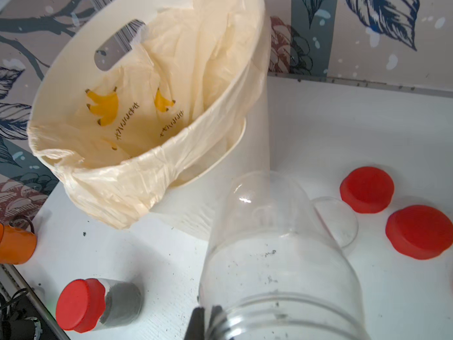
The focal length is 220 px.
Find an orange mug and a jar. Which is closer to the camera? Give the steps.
Orange mug: at (7, 243), depth ~ 52.9 cm
Jar: at (97, 303), depth ~ 32.7 cm
Comparison: 32.7 < 52.9
Closer to the camera: jar
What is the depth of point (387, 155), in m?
0.39
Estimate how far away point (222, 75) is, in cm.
32.1
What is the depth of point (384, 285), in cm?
32.0
